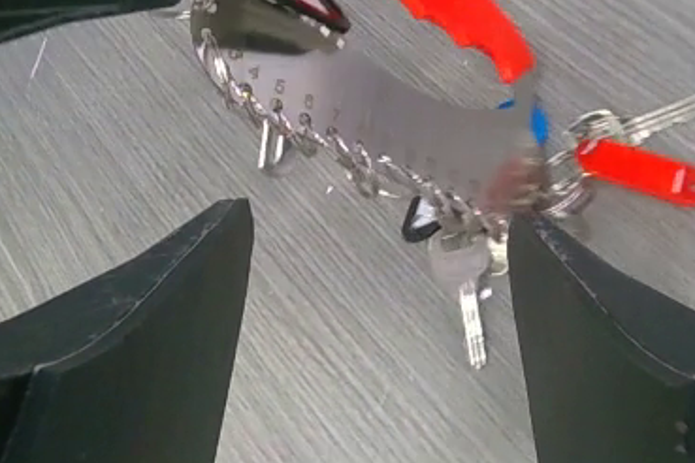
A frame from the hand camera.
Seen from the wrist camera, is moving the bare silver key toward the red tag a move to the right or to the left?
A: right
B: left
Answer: A: right
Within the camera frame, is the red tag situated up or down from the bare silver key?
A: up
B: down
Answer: A: up
